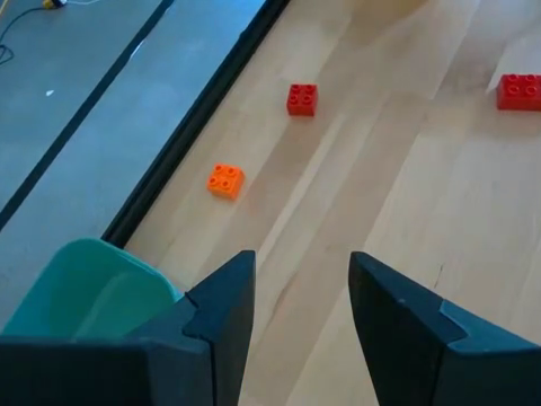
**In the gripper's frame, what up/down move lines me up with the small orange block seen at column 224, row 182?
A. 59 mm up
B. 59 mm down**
B.

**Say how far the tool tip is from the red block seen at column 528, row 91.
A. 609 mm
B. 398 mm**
B.

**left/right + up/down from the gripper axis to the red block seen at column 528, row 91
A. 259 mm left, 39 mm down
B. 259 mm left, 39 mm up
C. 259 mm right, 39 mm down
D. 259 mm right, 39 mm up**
D.

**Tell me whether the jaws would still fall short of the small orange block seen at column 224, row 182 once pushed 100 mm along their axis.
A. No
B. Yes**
B.

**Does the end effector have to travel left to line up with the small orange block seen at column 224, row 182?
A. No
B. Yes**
B.

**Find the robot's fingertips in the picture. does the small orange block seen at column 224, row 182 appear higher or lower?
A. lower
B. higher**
B.

